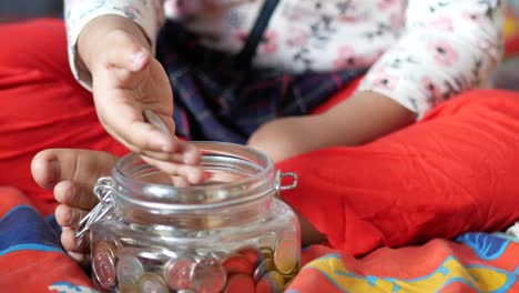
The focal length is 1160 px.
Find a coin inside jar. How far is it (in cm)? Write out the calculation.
Position in the image: (104, 264)
Opposite edges: (102, 241), (107, 288)
Apparent size = √((107 − 102)² + (288 − 241)²) = 47 px
Real size ≈ 2.6 cm
Depth = focal length × real size / apparent size = 1160 × 2.6 / 47 = 64.2 cm
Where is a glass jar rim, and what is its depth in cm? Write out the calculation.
Position in the image: (201, 191)
Opposite edges: (115, 184), (274, 170)
Apparent size = √((274 − 115)² + (184 − 170)²) = 160 px
Real size ≈ 8.8 cm
Depth = focal length × real size / apparent size = 1160 × 8.8 / 160 = 63.8 cm
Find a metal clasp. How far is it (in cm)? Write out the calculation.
Position in the image: (98, 209)
Opposite edges: (78, 244), (111, 178)
Apparent size = √((111 − 78)² + (244 − 178)²) = 74 px
Real size ≈ 4.4 cm
Depth = focal length × real size / apparent size = 1160 × 4.4 / 74 = 69.0 cm
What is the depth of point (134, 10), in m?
0.811
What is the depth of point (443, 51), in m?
0.918
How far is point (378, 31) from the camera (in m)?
0.990
